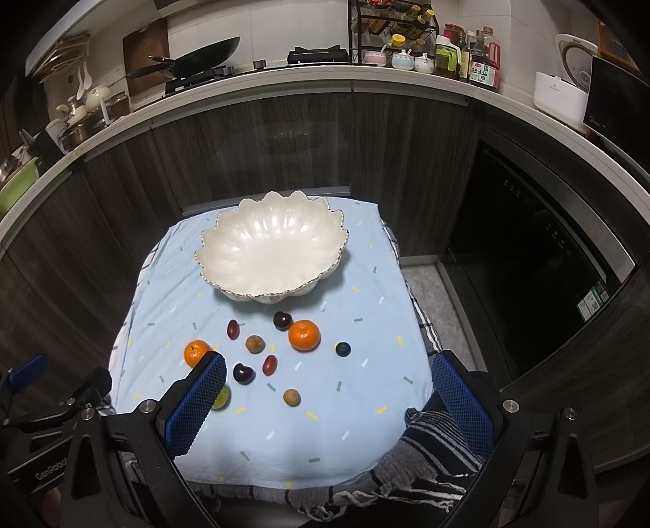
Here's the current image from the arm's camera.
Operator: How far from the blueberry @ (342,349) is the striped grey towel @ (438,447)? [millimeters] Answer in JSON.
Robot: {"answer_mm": 195}
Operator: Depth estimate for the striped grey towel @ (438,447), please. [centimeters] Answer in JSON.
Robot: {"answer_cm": 19.9}
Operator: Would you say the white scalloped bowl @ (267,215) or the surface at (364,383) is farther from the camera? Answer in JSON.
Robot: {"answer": "white scalloped bowl @ (267,215)"}
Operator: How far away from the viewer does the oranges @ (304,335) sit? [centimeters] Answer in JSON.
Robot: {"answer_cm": 34.9}
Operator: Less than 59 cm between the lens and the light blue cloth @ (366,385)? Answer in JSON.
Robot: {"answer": true}
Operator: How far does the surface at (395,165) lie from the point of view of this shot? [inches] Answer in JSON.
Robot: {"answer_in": 27.9}
